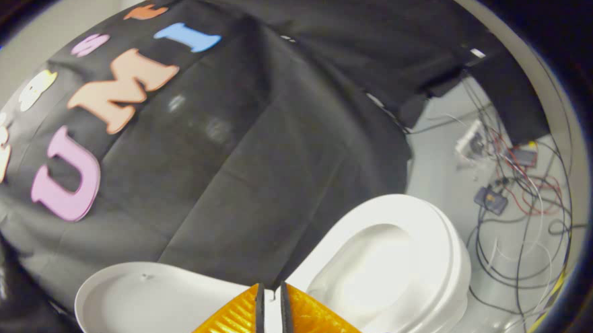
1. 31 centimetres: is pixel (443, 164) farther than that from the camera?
yep
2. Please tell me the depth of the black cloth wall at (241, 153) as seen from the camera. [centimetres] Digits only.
68.9
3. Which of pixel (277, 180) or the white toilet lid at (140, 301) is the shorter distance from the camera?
white toilet lid at (140, 301)
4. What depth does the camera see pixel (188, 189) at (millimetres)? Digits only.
594
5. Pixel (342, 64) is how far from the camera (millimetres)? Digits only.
965
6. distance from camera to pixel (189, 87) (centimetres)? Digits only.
65.1
